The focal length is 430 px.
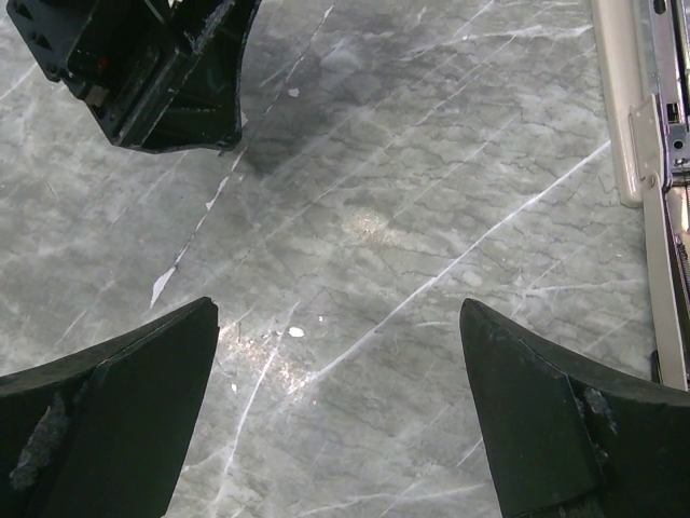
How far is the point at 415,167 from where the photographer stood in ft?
0.78

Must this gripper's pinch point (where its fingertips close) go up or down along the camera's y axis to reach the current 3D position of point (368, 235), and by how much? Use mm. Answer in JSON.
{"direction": "up", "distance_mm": 30}

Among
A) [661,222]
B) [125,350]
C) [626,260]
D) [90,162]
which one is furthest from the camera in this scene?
[90,162]

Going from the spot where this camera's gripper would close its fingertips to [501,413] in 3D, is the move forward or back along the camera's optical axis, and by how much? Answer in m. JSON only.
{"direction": "back", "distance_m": 0.041}

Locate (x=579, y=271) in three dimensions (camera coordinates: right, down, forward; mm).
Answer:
(116, 7, 215)

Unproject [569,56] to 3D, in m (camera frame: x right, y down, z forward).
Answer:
(0.121, -0.111, 0.234)

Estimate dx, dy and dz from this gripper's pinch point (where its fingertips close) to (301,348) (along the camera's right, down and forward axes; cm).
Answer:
(-2.3, 3.1, 8.1)

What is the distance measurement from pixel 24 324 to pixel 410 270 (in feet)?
0.78

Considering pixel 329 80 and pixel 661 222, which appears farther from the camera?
pixel 329 80

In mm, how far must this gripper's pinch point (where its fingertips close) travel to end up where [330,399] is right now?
94

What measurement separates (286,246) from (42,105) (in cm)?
20.2

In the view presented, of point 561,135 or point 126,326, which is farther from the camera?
point 126,326

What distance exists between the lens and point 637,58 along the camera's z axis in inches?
8.55

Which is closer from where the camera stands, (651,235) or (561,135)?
(651,235)

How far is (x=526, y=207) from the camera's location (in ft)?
0.74

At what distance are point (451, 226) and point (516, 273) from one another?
42 mm

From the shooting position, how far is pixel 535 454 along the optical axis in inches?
3.47

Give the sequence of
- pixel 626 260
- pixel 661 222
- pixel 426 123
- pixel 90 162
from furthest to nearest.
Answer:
1. pixel 90 162
2. pixel 426 123
3. pixel 626 260
4. pixel 661 222

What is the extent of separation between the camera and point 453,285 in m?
0.22

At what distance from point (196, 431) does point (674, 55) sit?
0.31 metres

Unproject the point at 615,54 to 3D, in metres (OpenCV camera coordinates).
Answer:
(0.139, -0.107, 0.222)

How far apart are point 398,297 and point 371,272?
0.02m

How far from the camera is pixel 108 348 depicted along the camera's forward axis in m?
0.10

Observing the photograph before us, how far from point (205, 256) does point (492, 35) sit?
21.0 cm

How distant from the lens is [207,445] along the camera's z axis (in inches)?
9.04

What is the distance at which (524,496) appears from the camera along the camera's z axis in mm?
94

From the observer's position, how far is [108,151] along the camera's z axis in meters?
0.27
